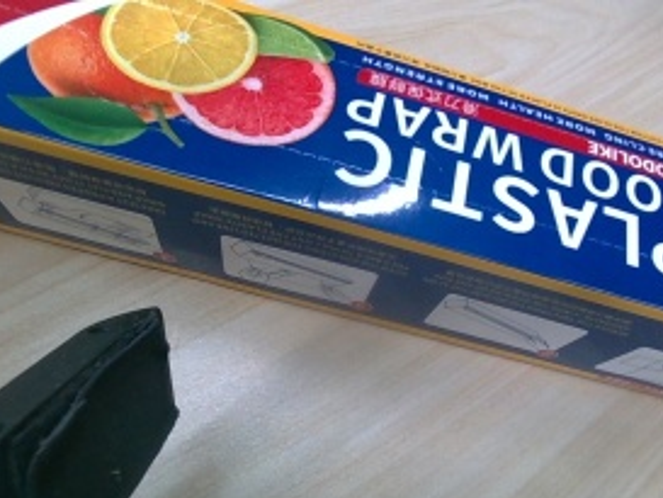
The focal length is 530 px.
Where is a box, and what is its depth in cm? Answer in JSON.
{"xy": [302, 168], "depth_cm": 10.8}
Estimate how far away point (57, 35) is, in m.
0.11
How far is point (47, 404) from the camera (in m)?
0.06
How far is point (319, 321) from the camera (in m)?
0.15
